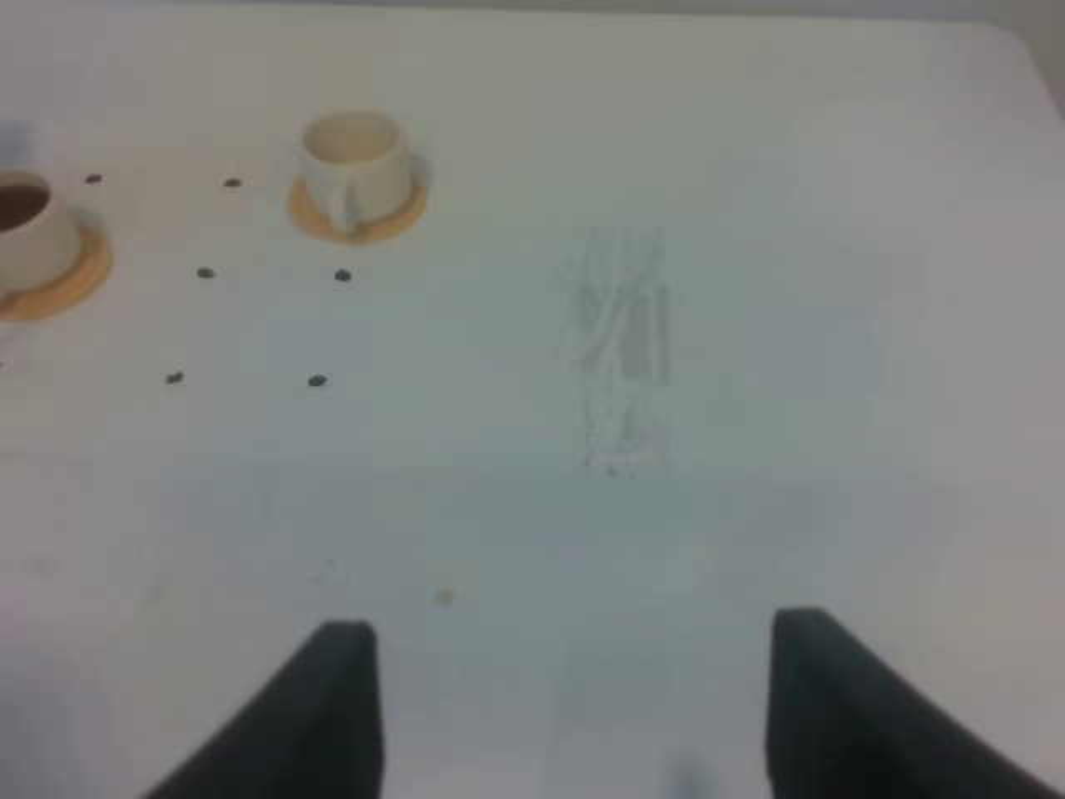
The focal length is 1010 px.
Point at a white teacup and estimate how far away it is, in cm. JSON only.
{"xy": [356, 157], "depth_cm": 54.5}
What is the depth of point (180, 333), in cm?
49.0
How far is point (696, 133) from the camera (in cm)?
59.6
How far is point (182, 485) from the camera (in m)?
0.430
